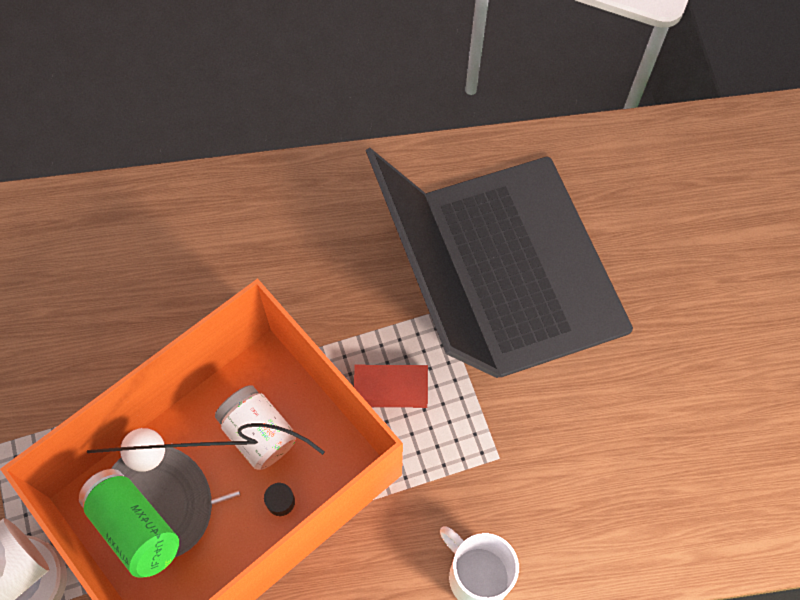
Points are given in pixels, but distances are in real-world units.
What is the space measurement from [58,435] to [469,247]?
0.658 metres

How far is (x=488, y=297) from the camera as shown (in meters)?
1.471

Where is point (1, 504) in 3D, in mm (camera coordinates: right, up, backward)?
(-555, -285, -1354)

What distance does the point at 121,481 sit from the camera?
121.2 centimetres

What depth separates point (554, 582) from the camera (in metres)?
1.316

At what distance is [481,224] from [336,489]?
0.469 m

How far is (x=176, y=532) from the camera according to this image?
131.4 cm

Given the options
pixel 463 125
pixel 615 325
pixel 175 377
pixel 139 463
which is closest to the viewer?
pixel 139 463

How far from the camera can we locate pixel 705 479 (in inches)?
54.11

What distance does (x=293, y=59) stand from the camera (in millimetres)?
2438

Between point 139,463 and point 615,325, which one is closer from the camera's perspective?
point 139,463

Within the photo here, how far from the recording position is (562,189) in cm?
154.9

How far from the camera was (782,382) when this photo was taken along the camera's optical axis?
1.434 m

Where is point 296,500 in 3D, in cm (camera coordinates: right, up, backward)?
(-14.4, -28.0, -135.5)

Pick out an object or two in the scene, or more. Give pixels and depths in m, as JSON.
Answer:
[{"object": "jar", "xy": [255, 411], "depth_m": 1.300}]

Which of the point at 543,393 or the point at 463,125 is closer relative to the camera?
the point at 543,393

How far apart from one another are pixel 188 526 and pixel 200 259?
41.6 cm

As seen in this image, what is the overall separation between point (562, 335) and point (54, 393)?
0.753 metres
